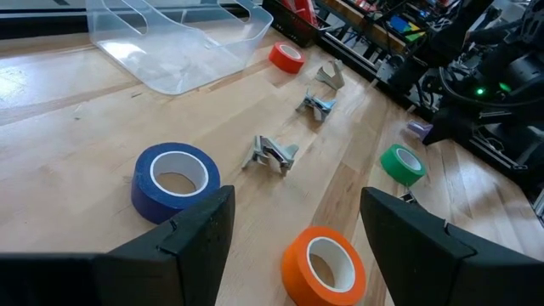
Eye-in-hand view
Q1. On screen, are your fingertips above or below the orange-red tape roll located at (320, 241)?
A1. above

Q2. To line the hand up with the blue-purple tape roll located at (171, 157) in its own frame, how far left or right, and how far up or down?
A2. left 3.6 in, down 0.8 in

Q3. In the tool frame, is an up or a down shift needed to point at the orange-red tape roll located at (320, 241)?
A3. down

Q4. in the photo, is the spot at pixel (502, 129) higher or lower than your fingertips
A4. higher

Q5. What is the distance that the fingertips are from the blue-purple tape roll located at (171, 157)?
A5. 5.6 in

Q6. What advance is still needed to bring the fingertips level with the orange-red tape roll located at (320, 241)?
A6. 3.6 in

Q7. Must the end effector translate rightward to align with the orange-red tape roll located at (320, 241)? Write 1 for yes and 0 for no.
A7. 1

